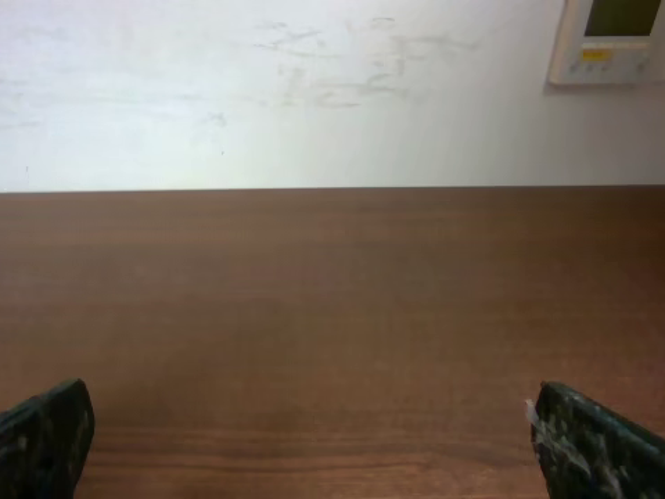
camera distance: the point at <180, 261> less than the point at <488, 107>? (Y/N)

Y.

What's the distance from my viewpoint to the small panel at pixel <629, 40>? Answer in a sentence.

It's 56.1 cm away.

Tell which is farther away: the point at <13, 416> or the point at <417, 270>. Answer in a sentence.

The point at <417, 270> is further.

